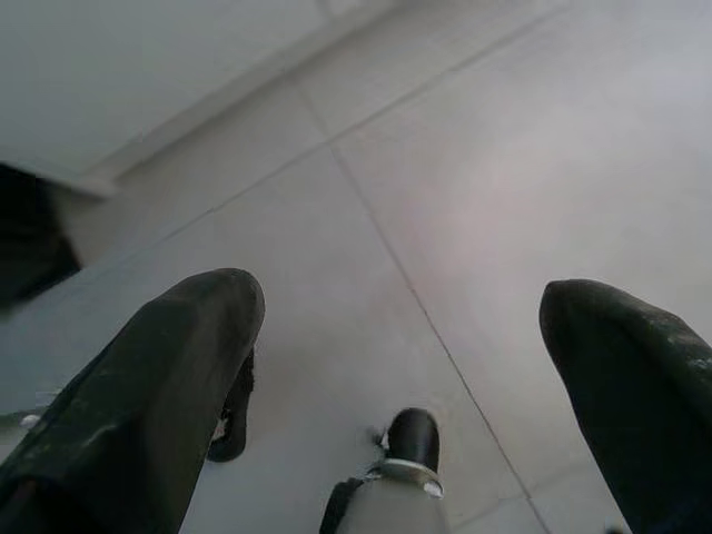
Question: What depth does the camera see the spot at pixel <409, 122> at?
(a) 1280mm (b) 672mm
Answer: b

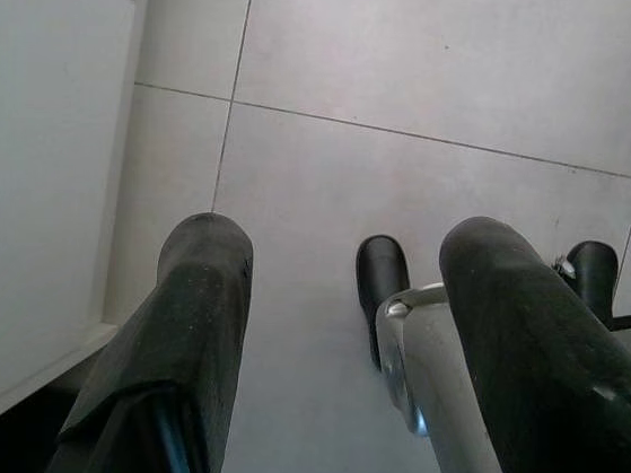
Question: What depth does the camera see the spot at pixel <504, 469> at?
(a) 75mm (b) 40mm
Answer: a

